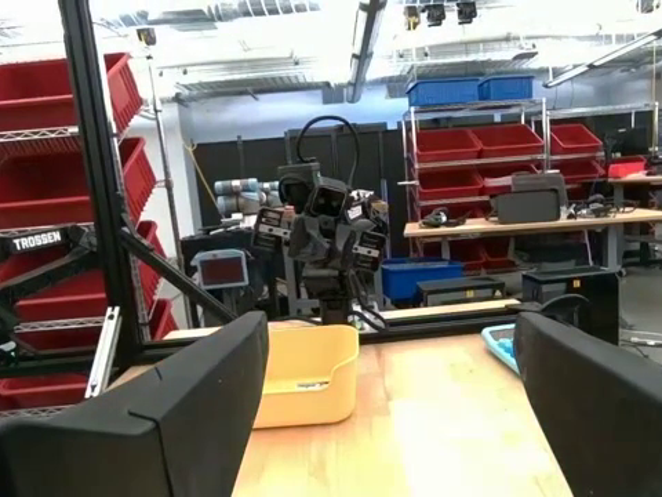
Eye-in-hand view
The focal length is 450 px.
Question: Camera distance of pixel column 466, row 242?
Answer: About 11.3 feet

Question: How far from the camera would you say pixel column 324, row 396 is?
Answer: About 1.7 feet

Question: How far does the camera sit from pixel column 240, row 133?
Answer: About 15.8 feet

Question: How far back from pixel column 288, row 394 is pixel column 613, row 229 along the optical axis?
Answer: About 8.3 feet

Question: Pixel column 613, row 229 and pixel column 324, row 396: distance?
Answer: About 10.6 feet

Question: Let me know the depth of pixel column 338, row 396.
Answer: About 1.7 feet

